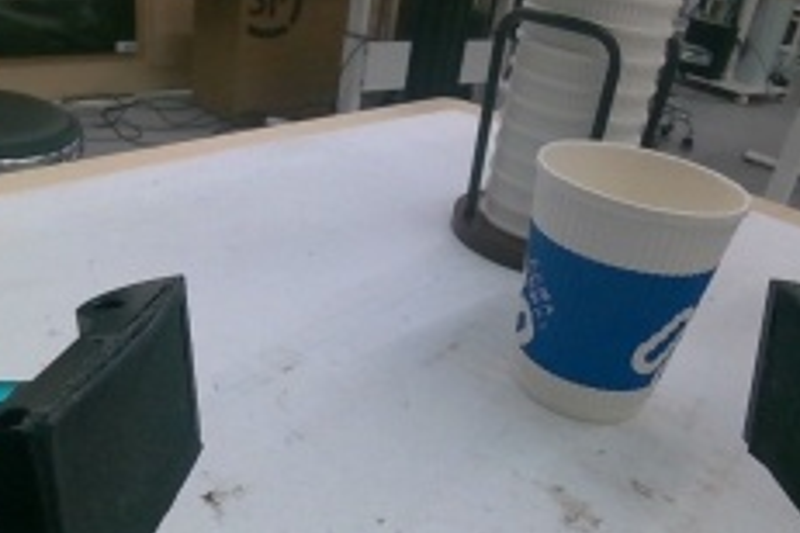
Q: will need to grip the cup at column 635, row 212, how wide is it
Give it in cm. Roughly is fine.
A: about 6 cm
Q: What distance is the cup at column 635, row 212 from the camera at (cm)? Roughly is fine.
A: about 24 cm
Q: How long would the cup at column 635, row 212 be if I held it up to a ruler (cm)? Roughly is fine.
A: about 11 cm
